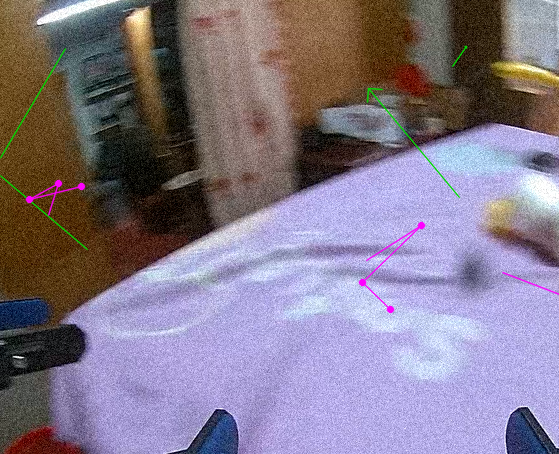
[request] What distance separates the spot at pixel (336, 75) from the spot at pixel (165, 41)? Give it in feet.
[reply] Roughly 7.8 ft.
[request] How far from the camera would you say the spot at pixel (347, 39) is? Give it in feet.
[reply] Looks like 7.0 ft.
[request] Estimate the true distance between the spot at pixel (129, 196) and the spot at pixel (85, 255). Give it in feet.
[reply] Straight line: 8.3 ft.
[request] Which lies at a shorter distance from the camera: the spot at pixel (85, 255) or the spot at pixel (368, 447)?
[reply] It looks like the spot at pixel (368, 447) is nearer.
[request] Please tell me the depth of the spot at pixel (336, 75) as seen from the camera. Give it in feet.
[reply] It's roughly 7.1 ft from the lens.
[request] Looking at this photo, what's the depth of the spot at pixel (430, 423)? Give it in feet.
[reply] About 0.7 ft.
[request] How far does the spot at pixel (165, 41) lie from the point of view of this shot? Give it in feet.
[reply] Roughly 11.9 ft.
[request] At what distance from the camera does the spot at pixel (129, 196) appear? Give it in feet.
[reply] The spot at pixel (129, 196) sits about 13.0 ft away.
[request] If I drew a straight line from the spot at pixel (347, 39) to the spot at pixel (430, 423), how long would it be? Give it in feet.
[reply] Roughly 7.6 ft.
